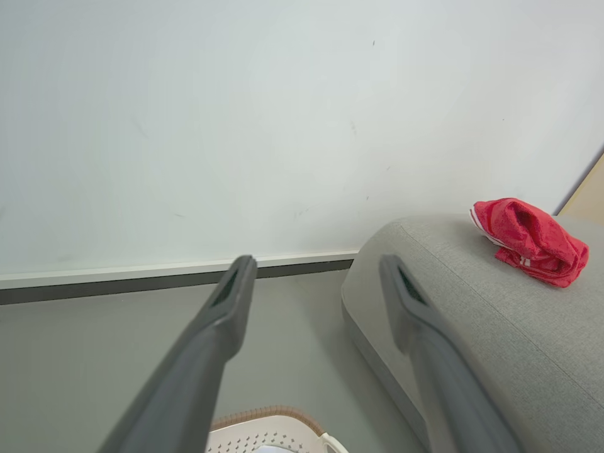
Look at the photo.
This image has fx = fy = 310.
Input: Which of the red garment at <529, 241> and the wall at <221, 126> is at the front, depth-wise?
Output: red garment
Input: Work out how far the spot at <404, 320> is from the camera's viewpoint. [mm]
Output: 80
Input: the camera and the spot at <528, 179> less than 500 millimeters apart?
Output: No
